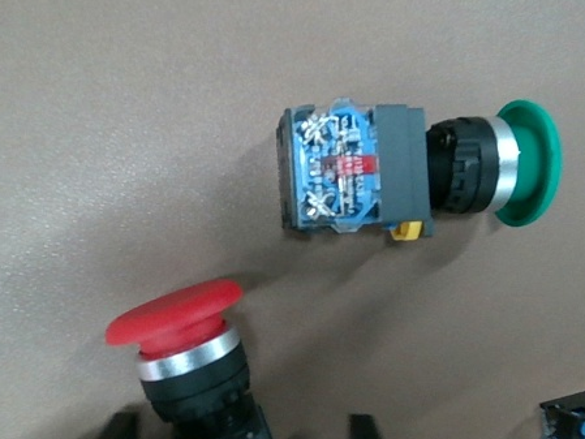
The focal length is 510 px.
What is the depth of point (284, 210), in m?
0.156
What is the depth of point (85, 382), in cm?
15.5
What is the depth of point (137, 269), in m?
0.158
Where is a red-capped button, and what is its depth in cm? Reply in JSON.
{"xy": [180, 321], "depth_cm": 12.4}
